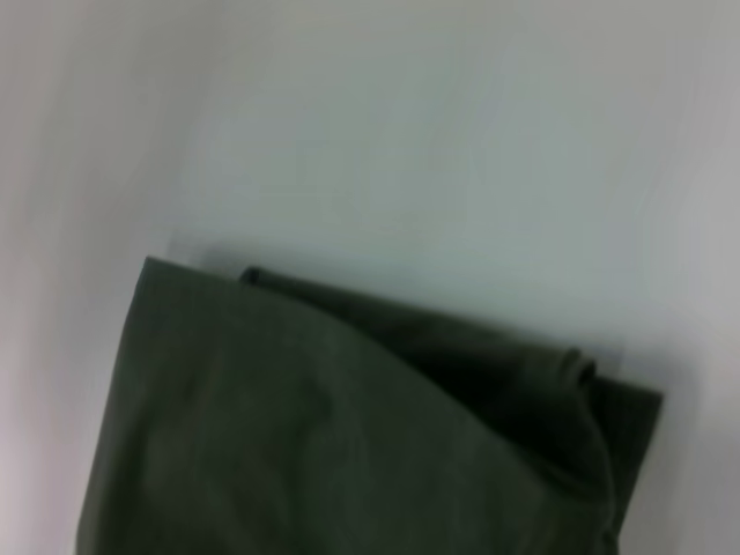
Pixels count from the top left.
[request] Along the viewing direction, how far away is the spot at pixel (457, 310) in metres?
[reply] about 0.29m
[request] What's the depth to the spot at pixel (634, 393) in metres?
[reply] about 0.24m
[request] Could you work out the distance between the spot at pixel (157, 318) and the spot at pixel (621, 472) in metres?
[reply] about 0.23m
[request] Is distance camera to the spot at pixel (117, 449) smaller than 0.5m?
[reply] yes
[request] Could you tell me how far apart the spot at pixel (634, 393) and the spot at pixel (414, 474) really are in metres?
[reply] about 0.08m
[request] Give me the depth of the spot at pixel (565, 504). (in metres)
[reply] about 0.23m
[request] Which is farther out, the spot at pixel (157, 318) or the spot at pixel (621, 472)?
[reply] the spot at pixel (157, 318)
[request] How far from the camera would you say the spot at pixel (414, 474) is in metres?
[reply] about 0.26m
